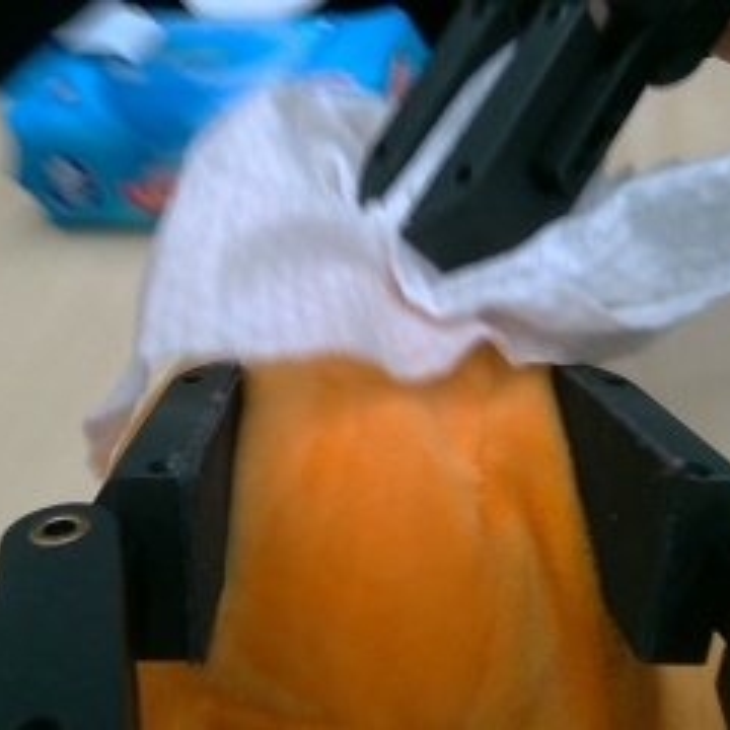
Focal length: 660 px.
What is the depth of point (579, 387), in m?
0.09
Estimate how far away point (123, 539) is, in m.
0.07
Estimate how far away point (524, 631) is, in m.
0.08
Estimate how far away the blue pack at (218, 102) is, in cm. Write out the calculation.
True size: about 21.2 cm
Opposite edges: (15, 156), (424, 48)
Apparent size = sqrt((424 - 15)^2 + (156 - 48)^2) = 423 px
Distance from the camera = focal length * true size / apparent size = 660 * 21.2 / 423 = 33.1 cm
